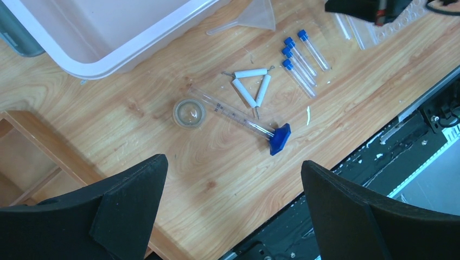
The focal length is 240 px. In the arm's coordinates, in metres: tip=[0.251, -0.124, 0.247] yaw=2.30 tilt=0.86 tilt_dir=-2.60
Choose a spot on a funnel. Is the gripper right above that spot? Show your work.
Funnel: at (256, 17)
Going straight down, the gripper lands at: (204, 138)
Offset right in the picture ≈ 0.076 m
Offset up in the picture ≈ 0.193 m
Picture right, in the arm's axes = (cos(yaw), sin(yaw)) = (cos(2.30), sin(2.30)) = (-0.666, 0.746)
Picture up, in the arm's axes = (-sin(yaw), cos(yaw)) = (-0.746, -0.666)
Move = offset right × picture right + offset up × picture up = 0.076 × (-0.666, 0.746) + 0.193 × (-0.746, -0.666) = (-0.195, -0.072) m
Goal = tip + move = (0.251, -0.124) + (-0.195, -0.072) = (0.056, -0.196) m
Distance to move = √((-0.195)² + (-0.072)²) = 0.208 m
Lined up (within 0.02 m)? 0.208 ≥ 0.02, so no
